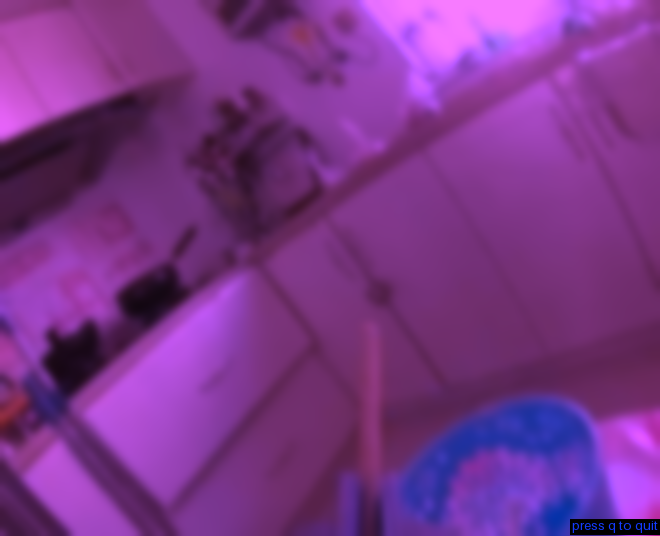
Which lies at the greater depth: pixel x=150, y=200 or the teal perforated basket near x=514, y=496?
pixel x=150, y=200
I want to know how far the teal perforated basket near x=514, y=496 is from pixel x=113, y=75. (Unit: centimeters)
roughly 202 centimetres
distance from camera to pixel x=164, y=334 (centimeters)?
roughly 128 centimetres
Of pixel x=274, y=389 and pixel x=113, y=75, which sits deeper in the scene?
pixel x=113, y=75
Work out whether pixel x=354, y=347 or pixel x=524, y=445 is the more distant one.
pixel x=354, y=347
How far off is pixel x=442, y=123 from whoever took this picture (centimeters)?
roughly 109 centimetres
